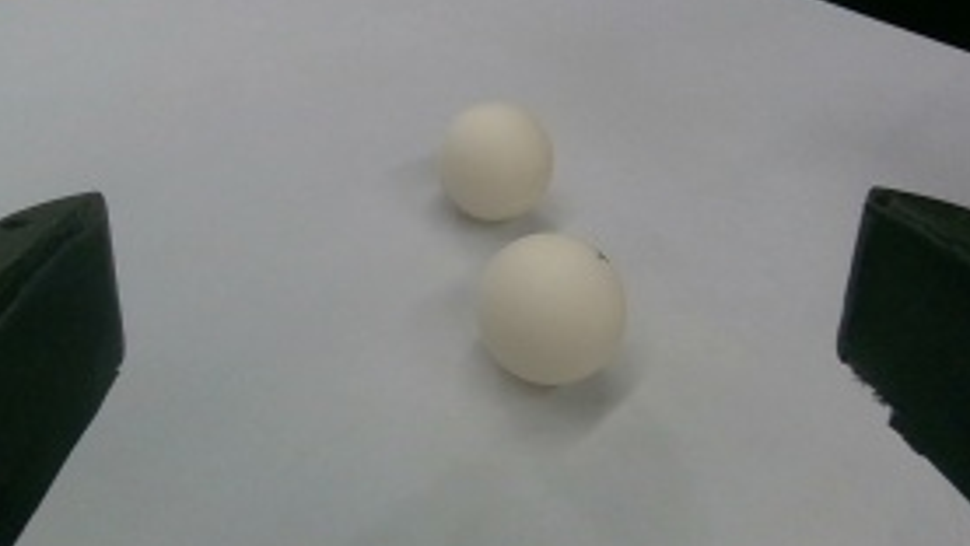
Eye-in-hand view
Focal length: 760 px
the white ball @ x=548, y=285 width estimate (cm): 3.6
